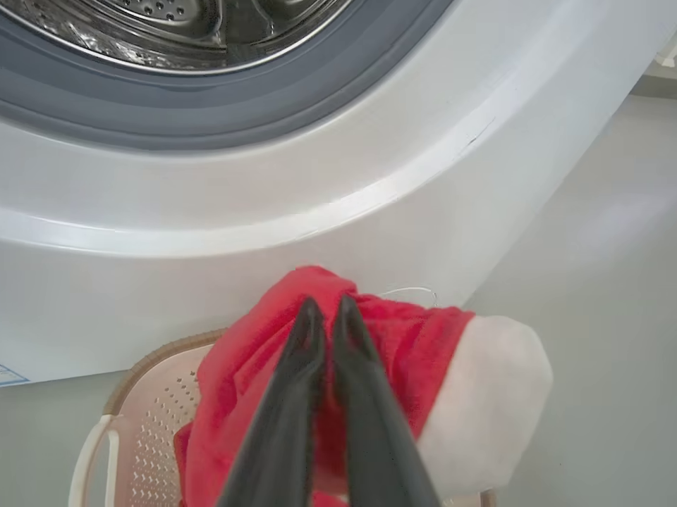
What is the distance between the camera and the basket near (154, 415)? 0.290 metres.
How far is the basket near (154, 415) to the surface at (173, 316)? They're about 0.095 metres apart.
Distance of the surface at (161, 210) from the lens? Depth: 0.262 metres.
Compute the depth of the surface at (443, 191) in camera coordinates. About 0.268 metres.
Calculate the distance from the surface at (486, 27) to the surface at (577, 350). About 0.582 metres apart.
